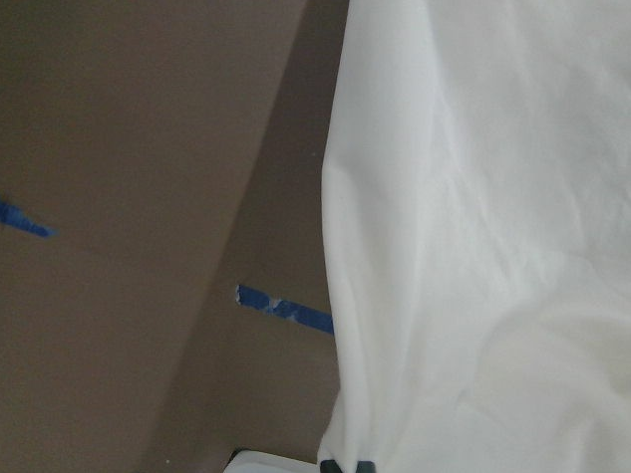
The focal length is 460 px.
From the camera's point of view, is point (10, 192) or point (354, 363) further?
point (10, 192)

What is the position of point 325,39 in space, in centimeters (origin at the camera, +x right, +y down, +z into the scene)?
(0.6, -11.1, 26.0)

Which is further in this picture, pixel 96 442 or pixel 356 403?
pixel 96 442

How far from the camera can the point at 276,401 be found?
26.9 cm

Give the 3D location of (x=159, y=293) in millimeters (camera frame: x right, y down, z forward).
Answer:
(-85, 31, 255)

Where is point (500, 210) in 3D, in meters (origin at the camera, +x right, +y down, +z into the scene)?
(0.113, -0.016, 0.282)

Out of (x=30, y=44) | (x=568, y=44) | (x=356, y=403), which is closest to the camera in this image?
(x=356, y=403)

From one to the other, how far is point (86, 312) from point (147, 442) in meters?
0.08

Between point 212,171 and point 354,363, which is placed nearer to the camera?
point 354,363

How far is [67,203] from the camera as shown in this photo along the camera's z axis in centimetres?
24.3

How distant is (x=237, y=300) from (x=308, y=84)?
0.420 feet

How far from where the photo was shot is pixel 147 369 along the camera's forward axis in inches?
10.09

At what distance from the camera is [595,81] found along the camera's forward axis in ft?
0.92

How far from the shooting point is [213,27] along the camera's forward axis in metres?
0.25

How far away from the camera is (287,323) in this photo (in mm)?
267

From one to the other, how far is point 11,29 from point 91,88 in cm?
4.7

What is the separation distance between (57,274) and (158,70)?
0.12 meters

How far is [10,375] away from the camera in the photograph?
0.801 ft

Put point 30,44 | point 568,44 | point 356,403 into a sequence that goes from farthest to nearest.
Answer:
point 568,44 → point 30,44 → point 356,403

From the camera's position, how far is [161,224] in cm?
25.3

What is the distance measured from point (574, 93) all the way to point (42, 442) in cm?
36.8

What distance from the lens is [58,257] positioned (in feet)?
0.80

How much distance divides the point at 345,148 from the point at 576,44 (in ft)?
0.53
